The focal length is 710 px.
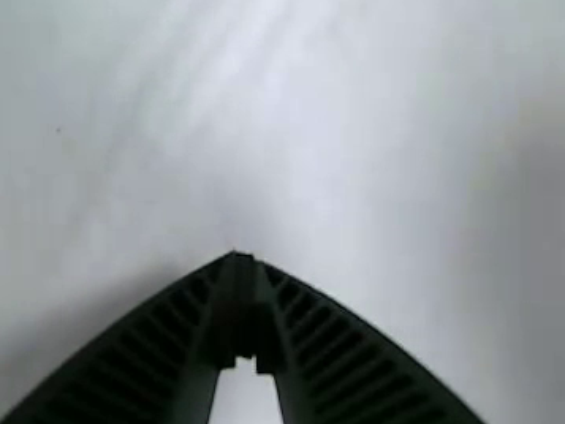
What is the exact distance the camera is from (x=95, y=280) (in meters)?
0.142

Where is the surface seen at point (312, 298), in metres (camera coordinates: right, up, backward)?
(0.005, -0.014, -0.116)

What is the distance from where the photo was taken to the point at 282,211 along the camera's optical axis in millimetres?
144

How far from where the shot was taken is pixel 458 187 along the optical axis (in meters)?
0.144

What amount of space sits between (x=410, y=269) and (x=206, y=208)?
0.140 feet

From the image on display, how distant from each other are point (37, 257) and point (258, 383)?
1.97 inches

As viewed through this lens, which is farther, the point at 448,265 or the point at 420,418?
the point at 448,265

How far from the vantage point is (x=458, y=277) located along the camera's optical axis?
14.3 centimetres

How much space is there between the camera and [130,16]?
147mm

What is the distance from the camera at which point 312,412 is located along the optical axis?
0.093 metres

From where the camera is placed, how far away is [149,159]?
5.68 inches

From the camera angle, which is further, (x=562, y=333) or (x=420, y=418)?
(x=562, y=333)

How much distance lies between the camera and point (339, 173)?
0.474ft

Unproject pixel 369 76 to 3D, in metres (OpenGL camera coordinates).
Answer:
(0.018, 0.028, -0.146)

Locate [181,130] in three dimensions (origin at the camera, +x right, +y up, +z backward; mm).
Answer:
(-21, 17, -145)

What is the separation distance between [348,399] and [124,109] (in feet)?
0.260

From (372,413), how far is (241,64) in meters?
0.081

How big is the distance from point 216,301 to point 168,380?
0.018m

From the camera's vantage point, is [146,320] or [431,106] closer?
[146,320]

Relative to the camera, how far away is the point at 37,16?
14.7cm

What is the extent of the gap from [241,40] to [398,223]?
50 mm
